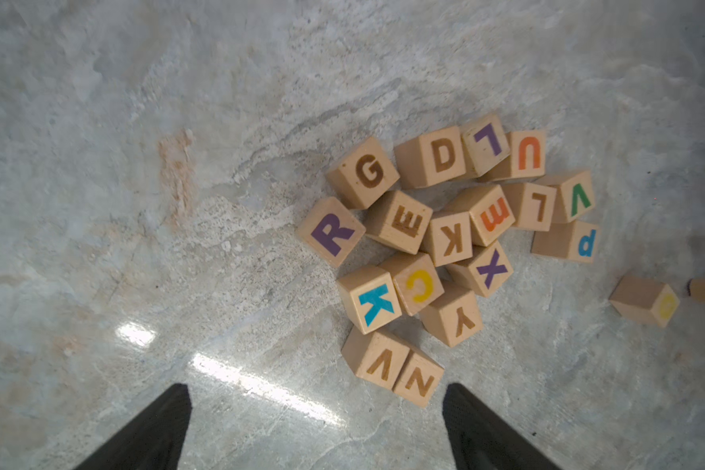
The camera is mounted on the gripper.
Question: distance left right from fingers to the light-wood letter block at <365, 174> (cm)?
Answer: right by 2.8

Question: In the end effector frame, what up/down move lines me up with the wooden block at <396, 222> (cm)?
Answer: up by 2.4

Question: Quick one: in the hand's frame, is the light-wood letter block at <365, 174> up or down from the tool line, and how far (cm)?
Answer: up by 5.1

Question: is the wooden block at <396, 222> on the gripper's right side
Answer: Yes

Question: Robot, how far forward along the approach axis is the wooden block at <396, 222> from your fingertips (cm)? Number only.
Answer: 9.1

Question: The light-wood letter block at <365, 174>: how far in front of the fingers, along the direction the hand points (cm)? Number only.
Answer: 9.6

